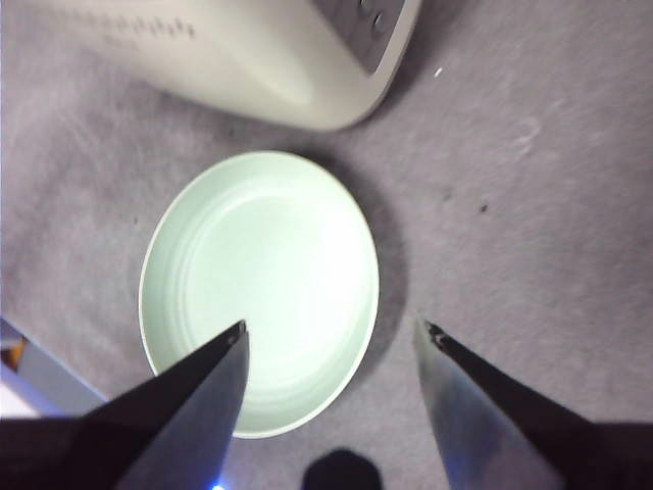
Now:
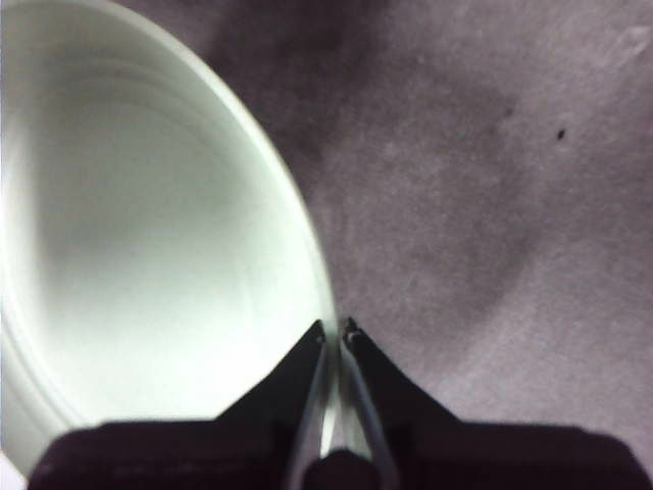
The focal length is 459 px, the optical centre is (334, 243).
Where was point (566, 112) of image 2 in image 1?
[486, 194]
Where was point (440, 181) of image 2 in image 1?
[407, 247]
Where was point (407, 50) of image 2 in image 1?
[377, 162]
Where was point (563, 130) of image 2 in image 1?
[485, 205]
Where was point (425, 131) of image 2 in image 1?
[394, 213]
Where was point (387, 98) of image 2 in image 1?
[366, 194]
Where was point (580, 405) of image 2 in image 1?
hidden
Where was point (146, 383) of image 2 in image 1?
hidden
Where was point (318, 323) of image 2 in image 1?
on the gripper
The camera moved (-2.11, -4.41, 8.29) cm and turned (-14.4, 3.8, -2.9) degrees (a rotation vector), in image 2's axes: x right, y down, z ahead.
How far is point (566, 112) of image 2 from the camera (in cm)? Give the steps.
In image 1: (486, 194)
Lens distortion: small
With the camera's turn undone = (486, 194) rotated by (14.4, -3.8, 2.9) degrees = (466, 81)
Shift in x = 466 - 566 = -100 px
Pixels from centre = 466 - 334 = 132 px
Depth = (focal length * move right - pixels from centre * move ahead) / shift = (459 * (-2.11) - 132 * 8.29) / (-100) = (-968.49 - 1094.28) / (-100) = -2062.77 / (-100) = 20.6 cm
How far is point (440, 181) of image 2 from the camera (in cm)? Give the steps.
In image 1: (407, 247)
Lens distortion: small
With the camera's turn undone = (407, 247) rotated by (14.4, -3.8, 2.9) degrees = (380, 133)
Shift in x = 380 - 440 = -60 px
Pixels from centre = 380 - 334 = 46 px
Depth = (focal length * move right - pixels from centre * move ahead) / shift = (459 * (-2.11) - 46 * 8.29) / (-60) = (-968.49 - 381.34) / (-60) = -1349.83 / (-60) = 22.5 cm
